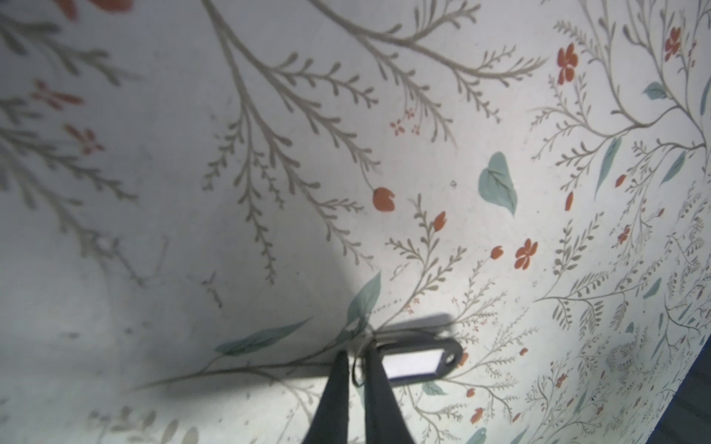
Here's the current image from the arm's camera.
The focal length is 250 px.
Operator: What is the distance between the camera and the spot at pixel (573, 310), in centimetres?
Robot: Depth: 17.2 centimetres.
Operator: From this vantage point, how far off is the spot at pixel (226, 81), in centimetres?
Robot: I'd estimate 5.9 centimetres.
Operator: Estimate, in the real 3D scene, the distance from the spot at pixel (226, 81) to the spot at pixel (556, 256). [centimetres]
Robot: 17.6 centimetres or so.
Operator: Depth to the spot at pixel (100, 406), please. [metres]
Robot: It's about 0.066 metres away.
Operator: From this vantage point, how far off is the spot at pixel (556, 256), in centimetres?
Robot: I'd say 14.3 centimetres.
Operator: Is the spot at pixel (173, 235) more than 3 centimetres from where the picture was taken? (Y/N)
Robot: Y
